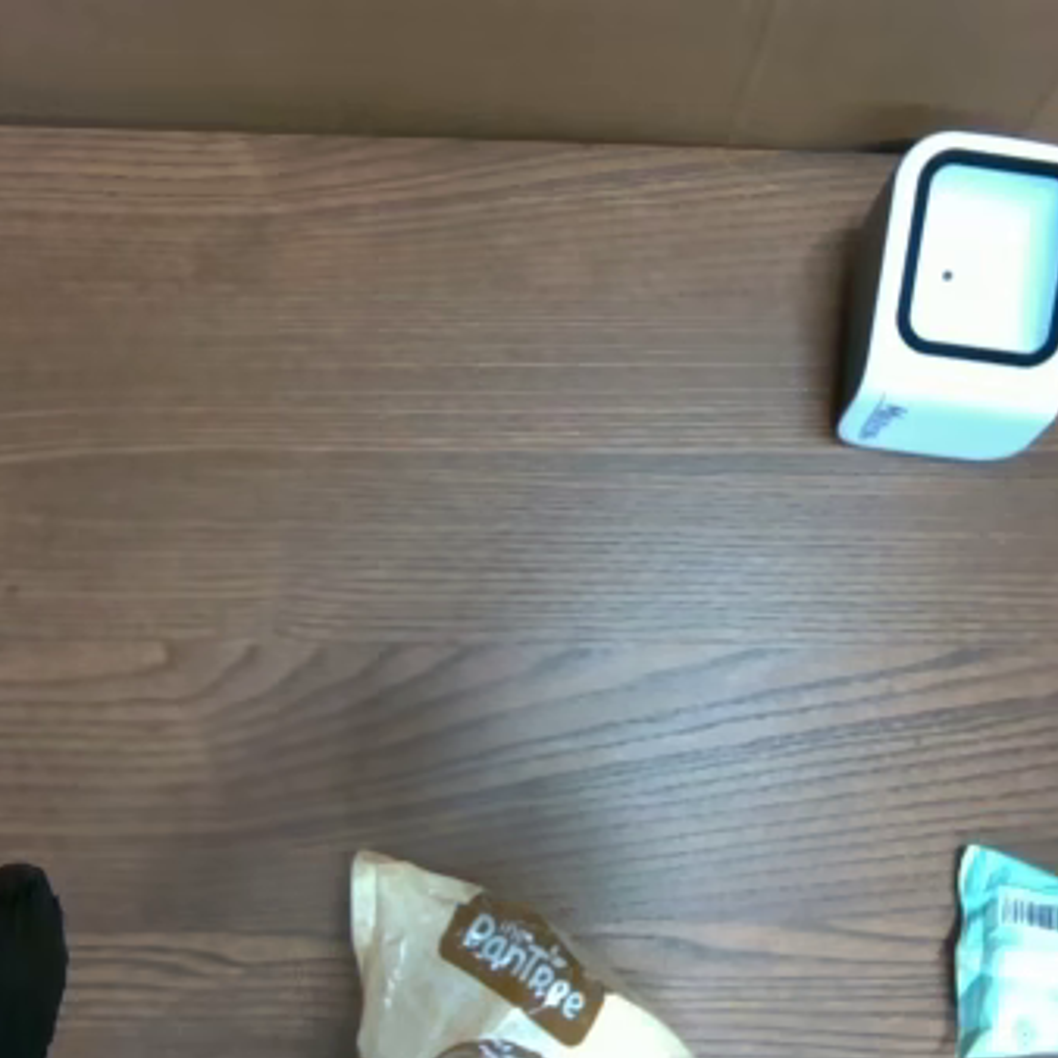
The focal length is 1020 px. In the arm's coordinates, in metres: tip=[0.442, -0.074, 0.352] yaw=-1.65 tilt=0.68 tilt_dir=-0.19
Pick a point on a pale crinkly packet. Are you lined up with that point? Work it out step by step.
Pale crinkly packet: pixel (505, 1037)
Going straight down, the gripper lands at: (507, 823)
Gap right in the image: about 0.000 m
Gap up in the image: about -0.077 m
Image right, in the arm's axes = (cos(yaw), sin(yaw)) = (cos(-1.65), sin(-1.65)) = (-0.079, -0.997)
Image up, in the arm's axes = (-sin(yaw), cos(yaw)) = (0.997, -0.079)
Move = gap right * image right + gap up * image up = 0.000 * (-0.079, -0.997) + (-0.077) * (0.997, -0.079) = (-0.077, 0.006) m
Goal = tip + move = (0.442, -0.074) + (-0.077, 0.006) = (0.365, -0.068) m
Length of the move = sqrt((-0.077)^2 + 0.006^2) = 0.077 m
Lined up (within 0.02 m)? 0.077 >= 0.02, so no
